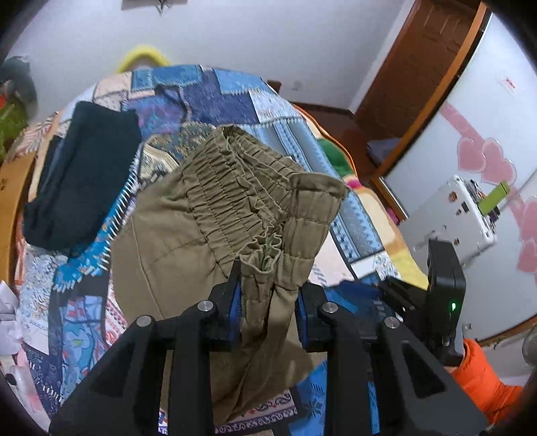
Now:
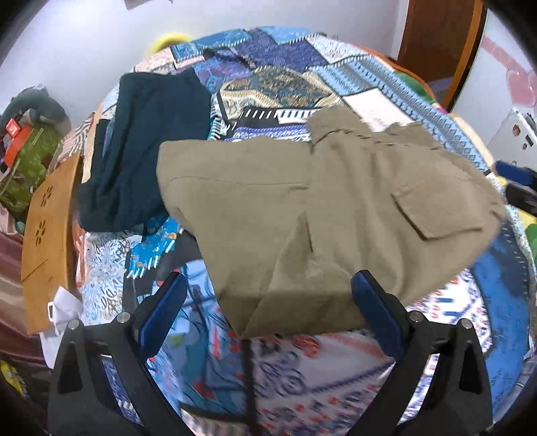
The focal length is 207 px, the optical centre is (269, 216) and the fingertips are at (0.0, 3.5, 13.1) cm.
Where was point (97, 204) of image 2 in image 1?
[38, 222]
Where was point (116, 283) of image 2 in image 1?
[45, 292]
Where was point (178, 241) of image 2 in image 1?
[86, 277]
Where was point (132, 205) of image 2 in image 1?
[63, 230]
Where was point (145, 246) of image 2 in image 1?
[68, 267]
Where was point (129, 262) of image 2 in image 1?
[56, 277]
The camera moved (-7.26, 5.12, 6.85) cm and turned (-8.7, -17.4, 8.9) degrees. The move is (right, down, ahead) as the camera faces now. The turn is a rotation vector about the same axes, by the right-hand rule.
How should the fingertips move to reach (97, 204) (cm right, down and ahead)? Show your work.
In image 1: (38, 222)
Lens distortion: too large to triangulate
Depth by eye ≈ 22.2 cm
Right of the camera ≈ -24.8 cm
Down from the camera ≈ -1.7 cm
Offset = (right, down, depth) - fingertips = (-24.8, -1.7, 22.2) - (0.0, 3.5, 13.1) = (-24.8, -5.2, 9.1) cm
Between the fingers? no
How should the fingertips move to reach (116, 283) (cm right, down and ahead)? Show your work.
In image 1: (45, 292)
Lens distortion: too large to triangulate
Depth by eye ≈ 21.6 cm
Right of the camera ≈ -21.1 cm
Down from the camera ≈ 9.3 cm
Offset = (right, down, depth) - fingertips = (-21.1, 9.3, 21.6) - (0.0, 3.5, 13.1) = (-21.1, 5.8, 8.5) cm
Between the fingers? no
